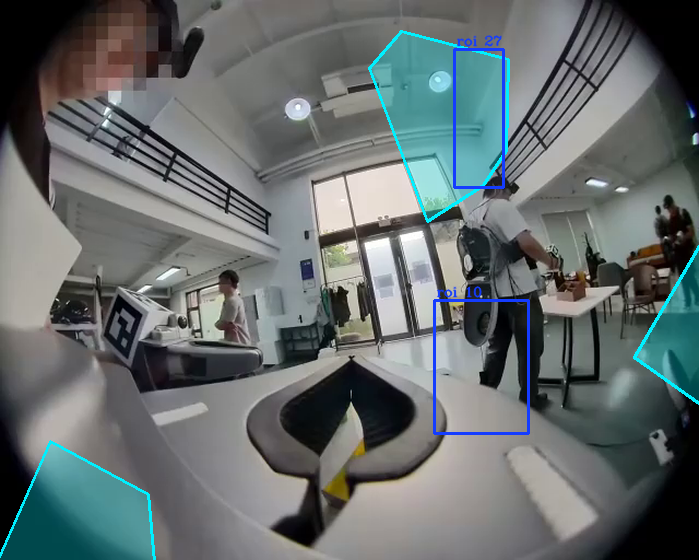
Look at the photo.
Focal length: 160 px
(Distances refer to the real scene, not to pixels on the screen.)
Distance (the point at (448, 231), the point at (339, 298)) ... 2.81 meters
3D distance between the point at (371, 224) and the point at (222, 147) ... 3.79 meters
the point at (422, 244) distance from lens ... 3.43 meters
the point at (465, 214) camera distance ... 3.11 meters
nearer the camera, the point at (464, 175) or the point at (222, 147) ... The point at (222, 147)
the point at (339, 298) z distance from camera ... 3.17 meters
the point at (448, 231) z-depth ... 3.34 meters
